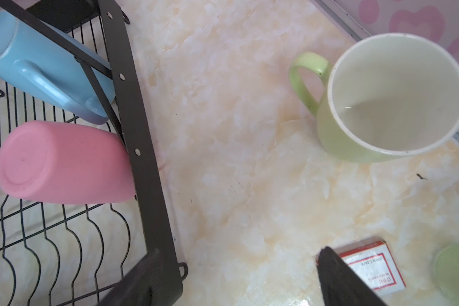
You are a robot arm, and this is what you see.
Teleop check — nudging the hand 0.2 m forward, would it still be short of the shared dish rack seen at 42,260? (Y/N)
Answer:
N
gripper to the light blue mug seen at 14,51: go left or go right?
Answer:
left
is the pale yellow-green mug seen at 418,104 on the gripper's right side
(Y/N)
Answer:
Y
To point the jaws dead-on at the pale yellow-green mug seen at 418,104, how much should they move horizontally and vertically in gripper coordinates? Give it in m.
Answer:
right: 0.140 m, then up: 0.046 m
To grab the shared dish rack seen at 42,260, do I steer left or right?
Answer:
left
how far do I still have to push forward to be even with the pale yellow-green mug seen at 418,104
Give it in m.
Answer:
0.091 m
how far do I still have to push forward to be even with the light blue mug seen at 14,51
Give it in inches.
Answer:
5.3 in
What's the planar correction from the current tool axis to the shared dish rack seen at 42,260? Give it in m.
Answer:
left: 0.262 m, then down: 0.157 m
